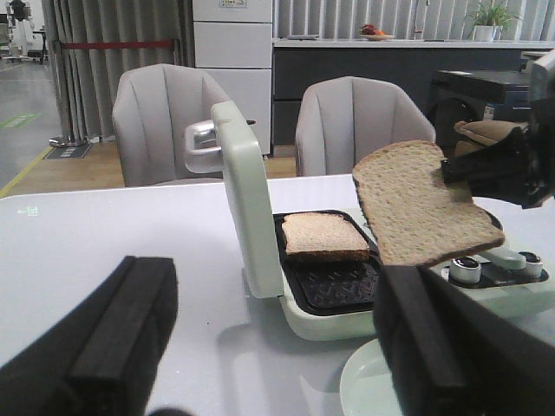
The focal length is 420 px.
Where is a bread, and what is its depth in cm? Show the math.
Location: (427, 223)
Edges: (368, 224), (467, 186)
Size in pixels = √((467 − 368)² + (224 − 186)²) = 106 px
Real size ≈ 9.8 cm
Distance = focal length × real size ÷ size in pixels = 420 × 9.8 ÷ 106 = 38.8 cm
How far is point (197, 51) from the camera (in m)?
3.129
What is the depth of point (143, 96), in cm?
164.0
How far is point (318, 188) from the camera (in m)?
0.929
